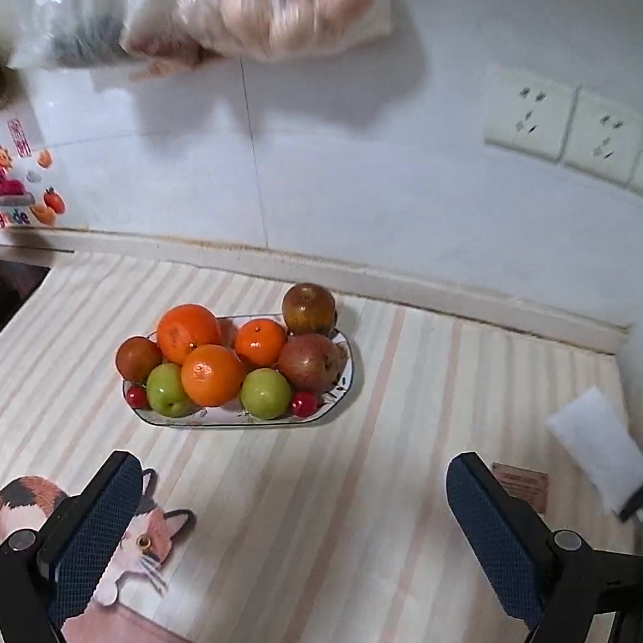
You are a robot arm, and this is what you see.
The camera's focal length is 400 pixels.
Question: Shove the small brown tag seen at (527, 485) away from the green apple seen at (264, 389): does it go left or right in this picture?
Answer: right

Question: Which side of the green apple would I tap, right or left as seen in the image, to move it farther from the small brown tag seen at (527, 485)?
Answer: right

